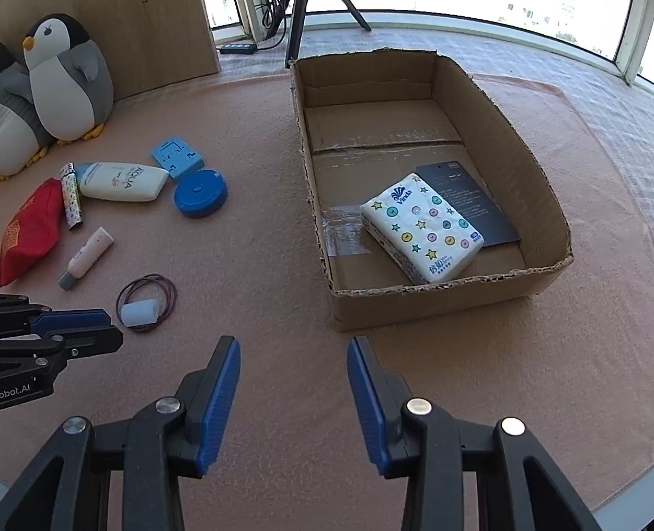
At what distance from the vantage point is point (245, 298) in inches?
8.96

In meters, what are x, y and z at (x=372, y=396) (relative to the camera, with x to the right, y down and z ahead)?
(0.013, 0.036, 0.084)

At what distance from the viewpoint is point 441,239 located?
0.200 m

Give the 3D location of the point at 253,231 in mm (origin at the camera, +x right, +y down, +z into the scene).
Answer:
(-59, -28, 256)

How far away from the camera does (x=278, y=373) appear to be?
202 millimetres

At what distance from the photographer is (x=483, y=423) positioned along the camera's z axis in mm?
177

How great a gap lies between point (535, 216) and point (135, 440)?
26.1cm

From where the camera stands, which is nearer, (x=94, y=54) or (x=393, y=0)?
(x=94, y=54)

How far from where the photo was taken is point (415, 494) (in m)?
0.051

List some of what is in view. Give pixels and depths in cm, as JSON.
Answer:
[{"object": "tissue pack", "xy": [422, 226], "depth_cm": 20.5}, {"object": "dark booklet", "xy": [469, 200], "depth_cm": 24.9}, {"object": "cardboard box", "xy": [547, 192], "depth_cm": 18.8}]

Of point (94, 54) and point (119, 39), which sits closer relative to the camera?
point (94, 54)

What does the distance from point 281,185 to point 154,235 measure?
0.408 ft

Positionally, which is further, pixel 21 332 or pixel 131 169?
pixel 131 169

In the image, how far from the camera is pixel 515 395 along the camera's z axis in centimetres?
18.3

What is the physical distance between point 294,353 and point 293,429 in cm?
5.1

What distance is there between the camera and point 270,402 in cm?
19.2

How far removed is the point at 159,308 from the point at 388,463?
21.7 centimetres

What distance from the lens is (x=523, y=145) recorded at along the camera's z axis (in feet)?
0.675
